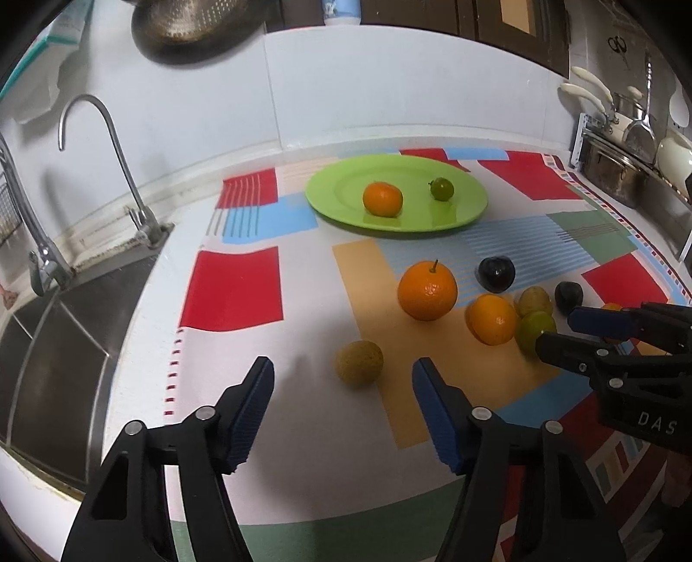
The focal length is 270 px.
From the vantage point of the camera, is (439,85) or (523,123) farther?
(523,123)

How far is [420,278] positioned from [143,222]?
0.380m

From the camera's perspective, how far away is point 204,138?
0.326 meters

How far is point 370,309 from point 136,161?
45.2cm

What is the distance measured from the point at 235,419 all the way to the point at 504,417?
5.56 inches

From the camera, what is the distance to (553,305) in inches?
6.74

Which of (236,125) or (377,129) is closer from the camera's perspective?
(236,125)

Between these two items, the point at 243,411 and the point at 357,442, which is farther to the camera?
the point at 357,442

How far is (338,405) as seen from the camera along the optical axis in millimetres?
141

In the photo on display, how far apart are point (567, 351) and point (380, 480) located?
119mm

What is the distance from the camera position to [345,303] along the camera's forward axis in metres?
0.195

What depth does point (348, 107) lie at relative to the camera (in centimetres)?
34.5

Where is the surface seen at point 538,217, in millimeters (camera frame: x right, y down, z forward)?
(254, -99, 267)

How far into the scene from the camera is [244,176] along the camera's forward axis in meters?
0.367

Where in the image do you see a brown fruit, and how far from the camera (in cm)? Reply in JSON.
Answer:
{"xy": [359, 361], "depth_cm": 13.8}

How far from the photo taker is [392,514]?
0.314 ft

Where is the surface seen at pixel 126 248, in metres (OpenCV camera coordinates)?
(-0.364, -0.075, 0.332)

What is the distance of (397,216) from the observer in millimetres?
262
